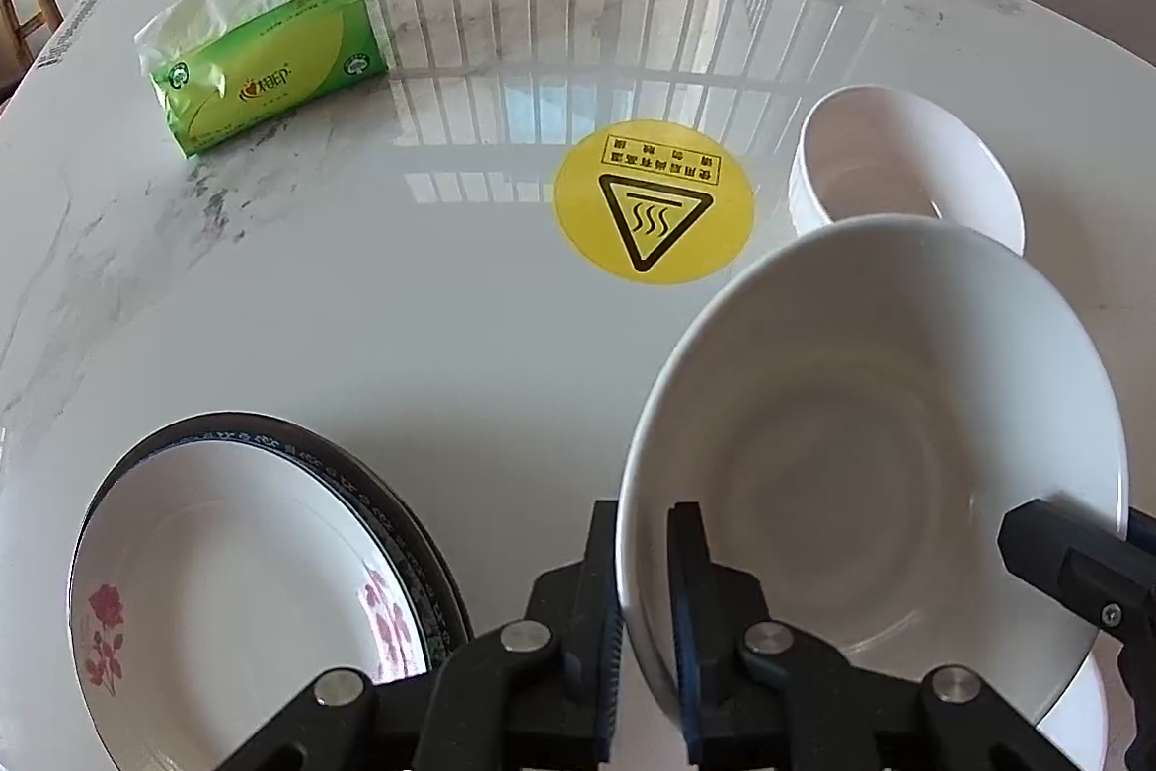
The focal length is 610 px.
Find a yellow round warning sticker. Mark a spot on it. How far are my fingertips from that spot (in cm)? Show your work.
Where the fingertips would meet: pixel (643, 514), depth ≈ 13.1 cm
Yellow round warning sticker: pixel (652, 201), depth ≈ 29.1 cm
Ahead = object depth - fingertip depth = 29.1 - 13.1 = 16.0 cm
Right of the fingertips ≈ 0.4 cm
Down from the fingertips ≈ -11.1 cm
Straight-line distance = √(ahead² + right² + down²) = √(16.0² + 0.4² + (-11.1)²) = 19.5 cm
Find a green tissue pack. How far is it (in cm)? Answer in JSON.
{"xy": [278, 33], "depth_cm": 24.1}
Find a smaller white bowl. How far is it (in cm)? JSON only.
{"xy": [877, 148], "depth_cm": 27.5}
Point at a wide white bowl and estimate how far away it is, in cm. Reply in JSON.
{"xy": [887, 384], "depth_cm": 14.5}
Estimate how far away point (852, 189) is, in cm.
28.4
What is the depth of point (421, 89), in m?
0.303
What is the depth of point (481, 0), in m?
0.335
